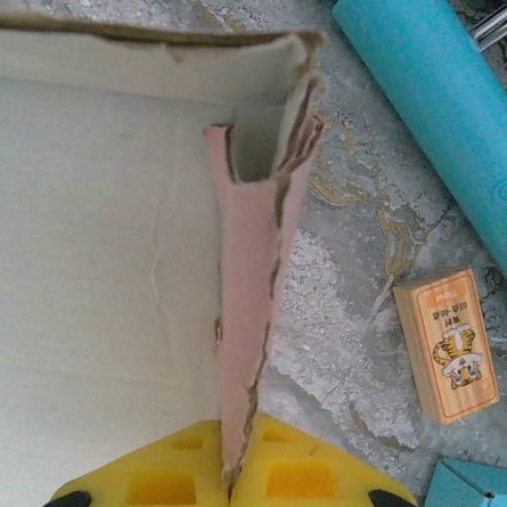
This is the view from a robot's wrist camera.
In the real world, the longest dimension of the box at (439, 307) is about 6.0 centimetres.
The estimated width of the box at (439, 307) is 3.2 centimetres.
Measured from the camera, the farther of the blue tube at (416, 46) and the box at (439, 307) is the box.
